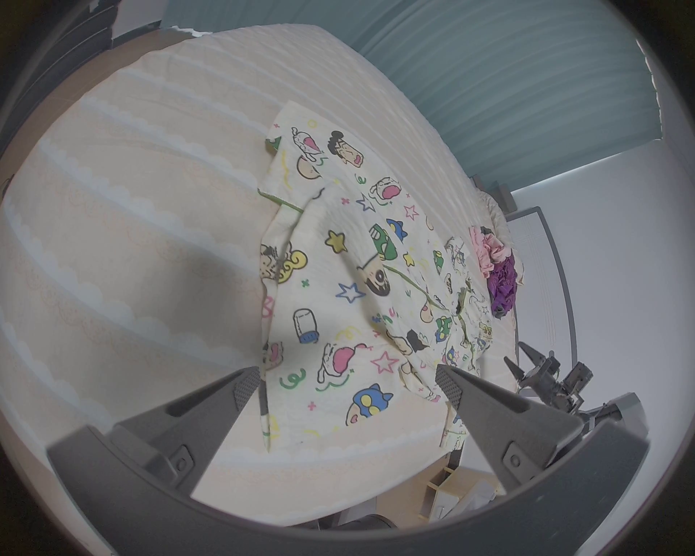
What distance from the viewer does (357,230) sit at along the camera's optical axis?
0.488ft

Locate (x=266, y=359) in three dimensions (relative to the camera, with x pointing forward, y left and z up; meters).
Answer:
(0.133, 0.063, -0.064)

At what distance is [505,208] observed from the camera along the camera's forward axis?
4.470 feet

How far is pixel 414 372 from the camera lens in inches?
9.05

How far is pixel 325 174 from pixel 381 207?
0.111 meters

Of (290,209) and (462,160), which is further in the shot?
(462,160)

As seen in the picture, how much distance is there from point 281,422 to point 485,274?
0.796 m

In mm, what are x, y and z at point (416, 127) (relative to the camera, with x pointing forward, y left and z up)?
(578, -265, 578)

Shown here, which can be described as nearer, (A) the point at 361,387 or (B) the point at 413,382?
(A) the point at 361,387

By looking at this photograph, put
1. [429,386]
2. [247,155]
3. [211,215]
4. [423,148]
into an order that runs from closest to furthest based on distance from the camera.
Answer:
[211,215] < [247,155] < [429,386] < [423,148]

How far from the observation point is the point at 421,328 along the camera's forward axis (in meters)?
0.270

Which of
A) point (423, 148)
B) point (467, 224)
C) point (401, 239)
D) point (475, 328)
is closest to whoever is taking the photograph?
point (401, 239)

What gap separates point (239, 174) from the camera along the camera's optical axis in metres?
0.154

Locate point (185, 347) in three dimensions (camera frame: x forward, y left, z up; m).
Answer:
(0.100, 0.112, -0.048)

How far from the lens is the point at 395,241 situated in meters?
0.253

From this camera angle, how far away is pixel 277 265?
155 mm

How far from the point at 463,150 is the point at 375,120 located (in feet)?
4.598

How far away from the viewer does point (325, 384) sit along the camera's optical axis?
15.5 cm

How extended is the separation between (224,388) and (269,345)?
77mm

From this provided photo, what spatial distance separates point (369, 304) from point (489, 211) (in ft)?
4.990

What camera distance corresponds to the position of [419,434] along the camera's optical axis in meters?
0.220

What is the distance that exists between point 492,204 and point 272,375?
1699 millimetres

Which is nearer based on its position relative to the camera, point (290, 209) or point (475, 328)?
point (290, 209)
